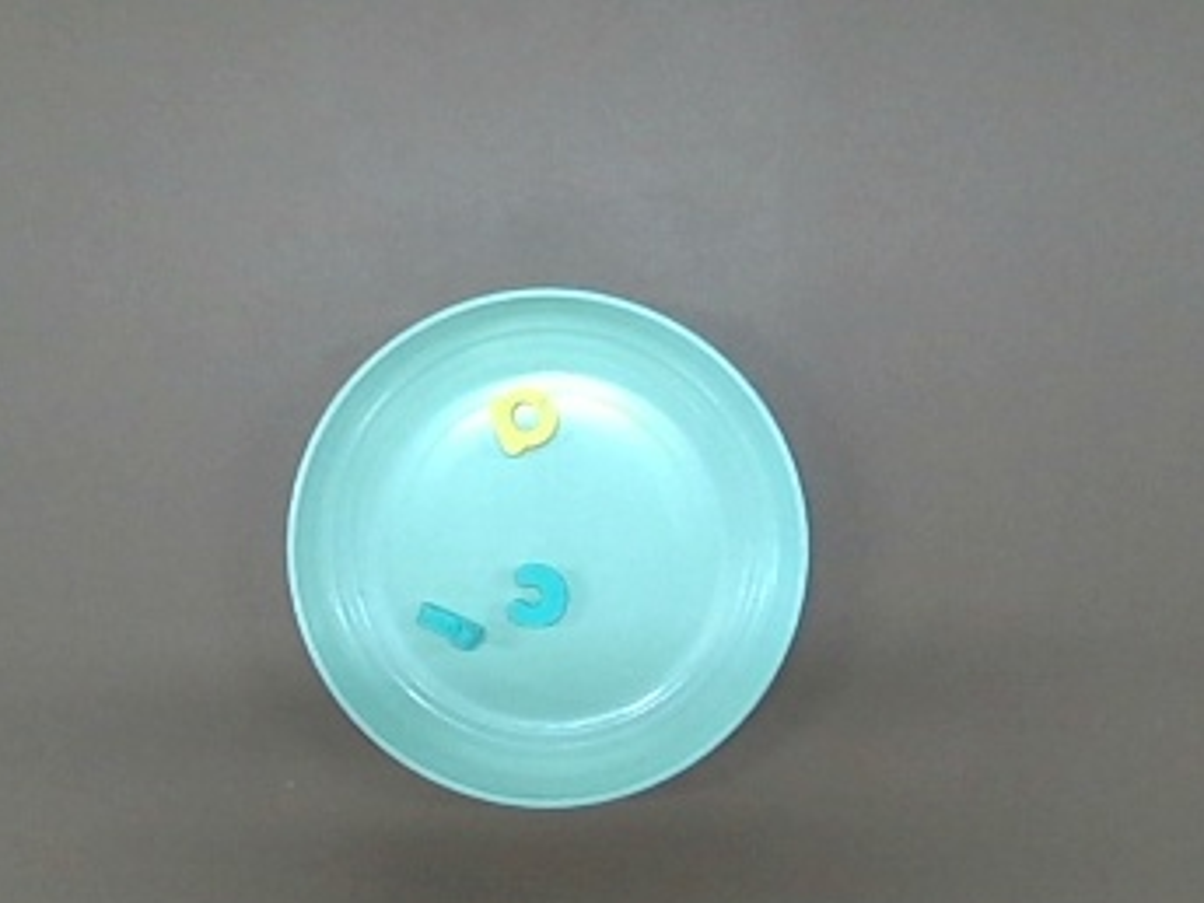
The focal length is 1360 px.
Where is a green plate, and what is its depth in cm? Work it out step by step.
Pixel: (544, 540)
Edge pixels: (365, 365), (729, 729)
Size in pixels = sqrt((729 - 365)^2 + (729 - 365)^2) = 515 px
True size ≈ 19.6 cm
Distance from the camera = focal length * true size / size in pixels = 1360 * 19.6 / 515 = 51.8 cm
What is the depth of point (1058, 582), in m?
0.532
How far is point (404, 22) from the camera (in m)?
0.536
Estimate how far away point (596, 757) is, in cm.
52.7
